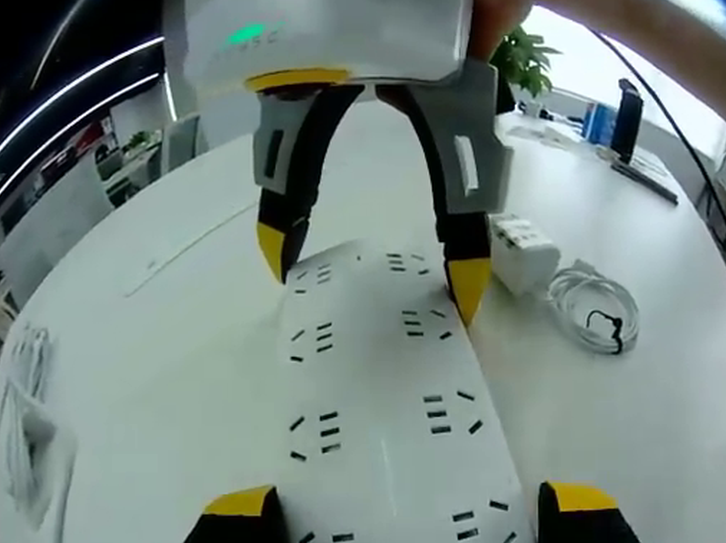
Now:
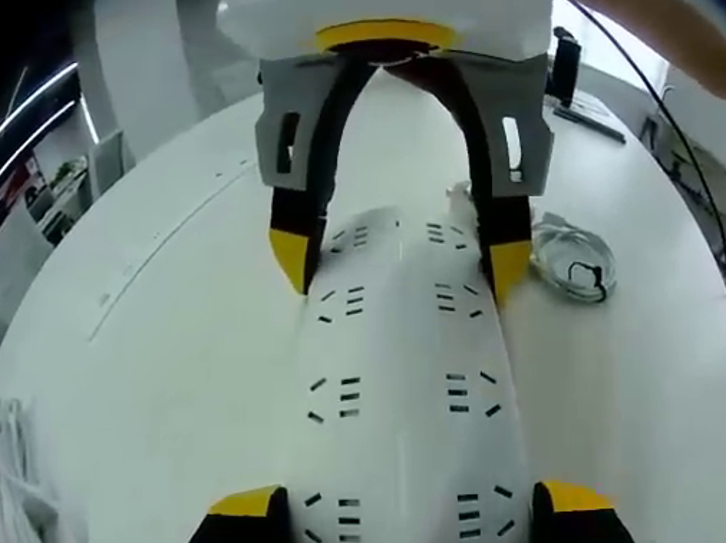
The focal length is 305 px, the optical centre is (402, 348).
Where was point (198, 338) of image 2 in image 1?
[223, 318]
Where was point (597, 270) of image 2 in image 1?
[618, 321]
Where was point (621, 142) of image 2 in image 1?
[674, 203]
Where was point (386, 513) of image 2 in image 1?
[331, 505]
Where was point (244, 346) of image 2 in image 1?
[261, 333]
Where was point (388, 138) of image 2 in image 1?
hidden
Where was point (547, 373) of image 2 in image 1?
[543, 415]
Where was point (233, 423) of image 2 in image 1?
[231, 397]
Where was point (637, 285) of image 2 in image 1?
[661, 344]
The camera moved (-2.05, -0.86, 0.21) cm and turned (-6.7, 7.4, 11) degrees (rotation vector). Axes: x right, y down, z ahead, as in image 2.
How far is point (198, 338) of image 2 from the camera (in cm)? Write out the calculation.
Match in image 1: (223, 318)
Lens distortion: too large to triangulate
Depth ≈ 16.3 cm
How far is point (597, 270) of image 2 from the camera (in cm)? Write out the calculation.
Match in image 1: (618, 321)
Lens distortion: too large to triangulate
Depth ≈ 17.4 cm
